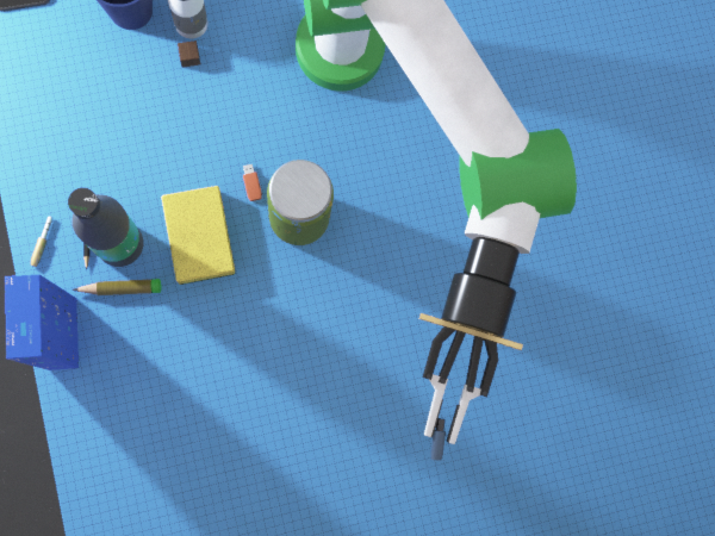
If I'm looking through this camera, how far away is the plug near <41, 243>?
The scene depth at the plug near <41, 243> is 1.25 m.

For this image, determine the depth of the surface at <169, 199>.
The range from the camera to the surface at <169, 199> is 1.25 m.

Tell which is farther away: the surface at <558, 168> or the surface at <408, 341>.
Comparing the surface at <558, 168> with the surface at <408, 341>, the object at greater depth is the surface at <408, 341>.

